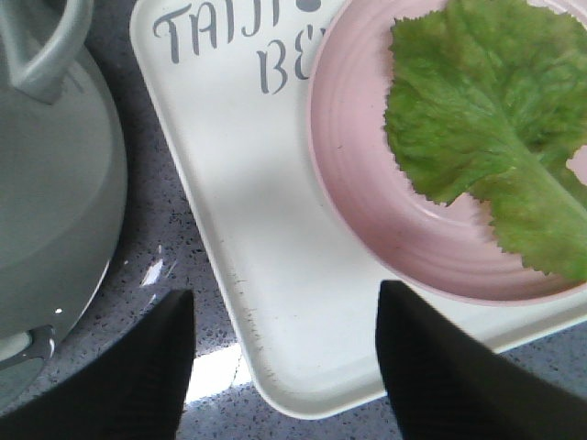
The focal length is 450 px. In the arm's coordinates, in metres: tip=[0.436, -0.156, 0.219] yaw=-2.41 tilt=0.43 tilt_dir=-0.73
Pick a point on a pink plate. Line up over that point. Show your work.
Pink plate: pixel (441, 247)
Where the gripper would land: (289, 264)
Gap right in the image ~ 0.087 m
Gap up in the image ~ 0.011 m
Image right, in the arm's axes = (cos(yaw), sin(yaw)) = (cos(-2.41), sin(-2.41)) = (-0.744, -0.668)
Image up, in the arm's axes = (-sin(yaw), cos(yaw)) = (0.668, -0.744)
Move = gap right * image right + gap up * image up = 0.087 * (-0.744, -0.668) + 0.011 * (0.668, -0.744) = (-0.057, -0.066) m
New position = tip + move = (0.436, -0.156) + (-0.057, -0.066) = (0.379, -0.222) m
Length of the move = sqrt((-0.057)**2 + (-0.066)**2) = 0.087 m
Lined up to begin with (within 0.02 m)? 0.087 >= 0.02, so no
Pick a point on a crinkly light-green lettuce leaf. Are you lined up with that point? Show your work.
Crinkly light-green lettuce leaf: pixel (486, 114)
Where the gripper would land: (289, 264)
Gap right in the image ~ 0.107 m
Gap up in the image ~ 0.085 m
Image right, in the arm's axes = (cos(yaw), sin(yaw)) = (cos(-2.41), sin(-2.41)) = (-0.744, -0.668)
Image up, in the arm's axes = (-sin(yaw), cos(yaw)) = (0.668, -0.744)
Move = gap right * image right + gap up * image up = 0.107 * (-0.744, -0.668) + 0.085 * (0.668, -0.744) = (-0.023, -0.135) m
New position = tip + move = (0.436, -0.156) + (-0.023, -0.135) = (0.413, -0.291) m
Length of the move = sqrt((-0.023)**2 + (-0.135)**2) = 0.137 m
Lined up (within 0.02 m)? 0.137 >= 0.02, so no
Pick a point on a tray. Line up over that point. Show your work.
Tray: pixel (225, 64)
Where the gripper would land: (289, 264)
Gap right in the image ~ -0.040 m
Gap up in the image ~ 0.119 m
Image right, in the arm's axes = (cos(yaw), sin(yaw)) = (cos(-2.41), sin(-2.41)) = (-0.744, -0.668)
Image up, in the arm's axes = (-sin(yaw), cos(yaw)) = (0.668, -0.744)
Move = gap right * image right + gap up * image up = -0.040 * (-0.744, -0.668) + 0.119 * (0.668, -0.744) = (0.109, -0.062) m
New position = tip + move = (0.436, -0.156) + (0.109, -0.062) = (0.545, -0.218) m
Length of the move = sqrt(0.109**2 + (-0.062)**2) = 0.125 m
Lined up to begin with (within 0.02 m)? 0.125 >= 0.02, so no
